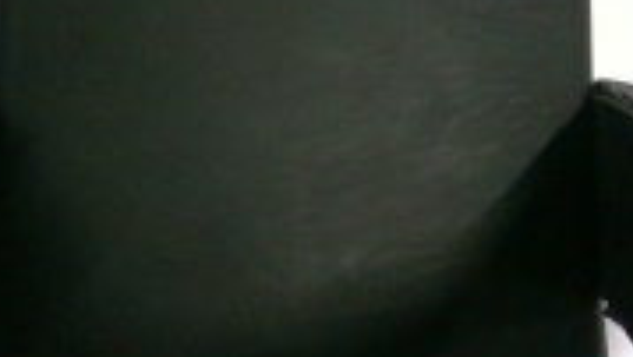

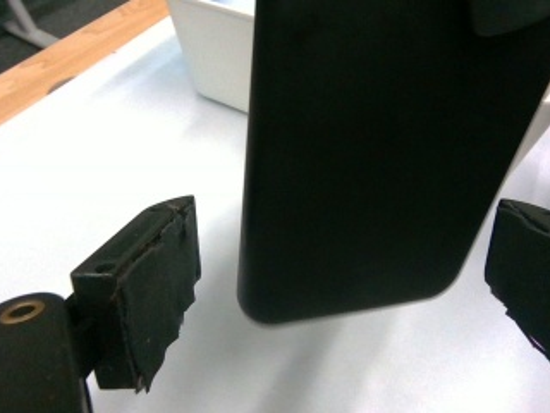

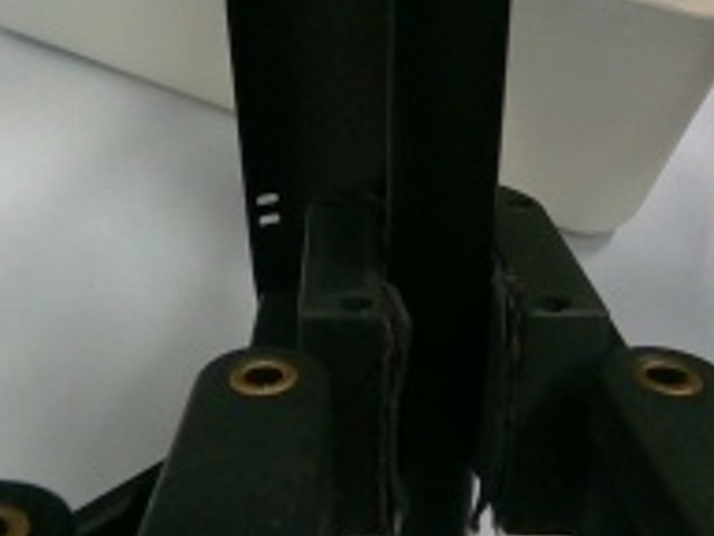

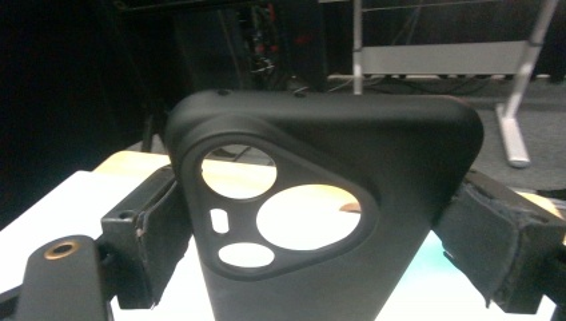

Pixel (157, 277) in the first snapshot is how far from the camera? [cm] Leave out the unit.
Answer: 8.2
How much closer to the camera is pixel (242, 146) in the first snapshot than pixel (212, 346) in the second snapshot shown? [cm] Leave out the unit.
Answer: 12.7
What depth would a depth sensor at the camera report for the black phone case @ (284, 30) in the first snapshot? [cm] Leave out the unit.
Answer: 8.4
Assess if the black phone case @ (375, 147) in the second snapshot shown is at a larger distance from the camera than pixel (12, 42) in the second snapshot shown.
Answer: nope
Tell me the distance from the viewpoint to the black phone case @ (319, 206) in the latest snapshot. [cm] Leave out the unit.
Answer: 42.5
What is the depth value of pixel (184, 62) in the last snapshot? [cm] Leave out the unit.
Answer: 131.7
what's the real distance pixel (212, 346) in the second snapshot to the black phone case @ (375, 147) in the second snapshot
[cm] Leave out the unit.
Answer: 16.8
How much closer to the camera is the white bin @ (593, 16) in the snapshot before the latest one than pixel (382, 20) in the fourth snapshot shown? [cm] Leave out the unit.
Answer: 134.9
